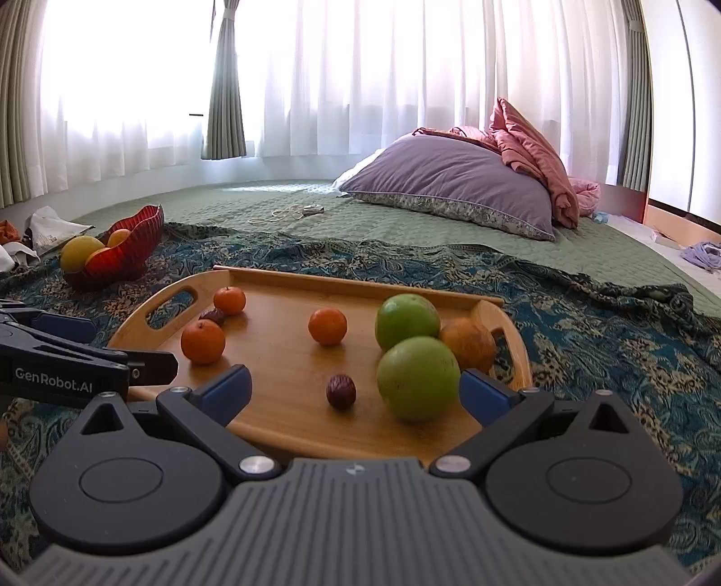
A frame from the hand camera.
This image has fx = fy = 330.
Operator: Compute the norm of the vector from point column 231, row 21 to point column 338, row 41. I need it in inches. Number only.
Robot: 24.2
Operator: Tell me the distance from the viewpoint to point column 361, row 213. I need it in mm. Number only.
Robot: 923
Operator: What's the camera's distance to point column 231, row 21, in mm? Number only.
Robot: 1294
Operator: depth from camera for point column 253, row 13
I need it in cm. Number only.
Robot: 133.2
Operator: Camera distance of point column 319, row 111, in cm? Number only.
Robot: 156.2
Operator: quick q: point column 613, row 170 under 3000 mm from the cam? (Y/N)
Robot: Y.
